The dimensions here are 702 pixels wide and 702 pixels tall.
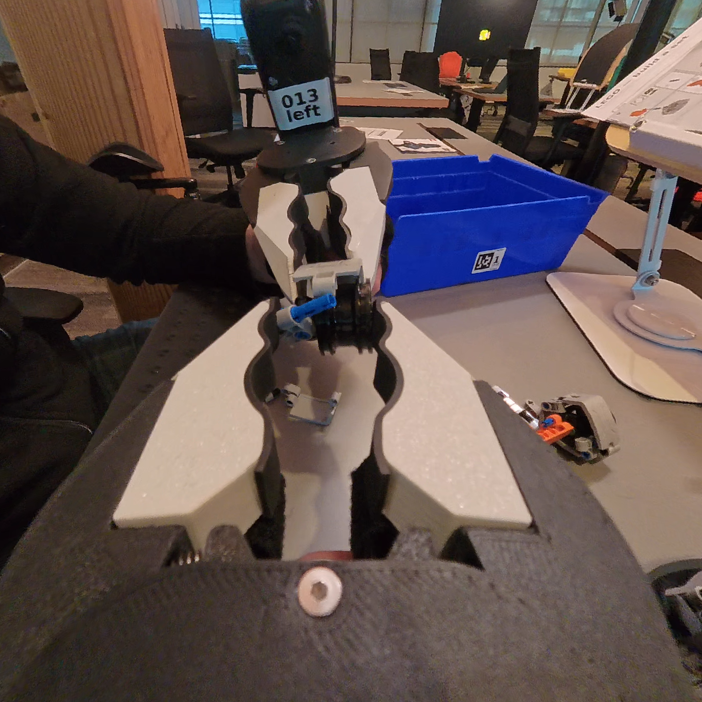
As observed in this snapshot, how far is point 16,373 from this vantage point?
0.991 ft

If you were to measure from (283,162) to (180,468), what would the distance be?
0.213 metres

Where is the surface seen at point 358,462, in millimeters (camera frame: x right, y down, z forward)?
(4, 80, 270)

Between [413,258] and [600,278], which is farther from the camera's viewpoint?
[600,278]

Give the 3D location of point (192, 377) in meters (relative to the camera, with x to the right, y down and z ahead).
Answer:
(-0.040, 0.007, 0.090)

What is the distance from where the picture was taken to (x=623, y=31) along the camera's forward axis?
95.74 inches

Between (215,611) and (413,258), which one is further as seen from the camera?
(413,258)

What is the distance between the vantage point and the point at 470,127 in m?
4.066

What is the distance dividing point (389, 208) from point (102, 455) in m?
0.571

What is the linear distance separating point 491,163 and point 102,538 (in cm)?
68.8

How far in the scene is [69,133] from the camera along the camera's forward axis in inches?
21.93

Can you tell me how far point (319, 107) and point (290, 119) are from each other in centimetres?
2.1

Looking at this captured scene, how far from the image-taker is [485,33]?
4989 millimetres

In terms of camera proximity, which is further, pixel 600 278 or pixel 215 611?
pixel 600 278

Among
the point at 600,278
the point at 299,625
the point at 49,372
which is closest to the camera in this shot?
the point at 299,625

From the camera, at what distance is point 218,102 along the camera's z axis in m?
2.253

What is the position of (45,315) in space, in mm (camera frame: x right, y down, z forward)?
(-500, -57, 560)

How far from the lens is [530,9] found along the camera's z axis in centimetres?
488.3

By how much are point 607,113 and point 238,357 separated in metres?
0.556

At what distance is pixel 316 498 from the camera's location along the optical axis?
246 millimetres

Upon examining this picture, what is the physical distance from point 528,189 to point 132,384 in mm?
570

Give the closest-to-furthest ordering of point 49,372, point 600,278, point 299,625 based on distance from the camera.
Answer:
point 299,625, point 49,372, point 600,278

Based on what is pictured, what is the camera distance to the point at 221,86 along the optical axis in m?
2.245
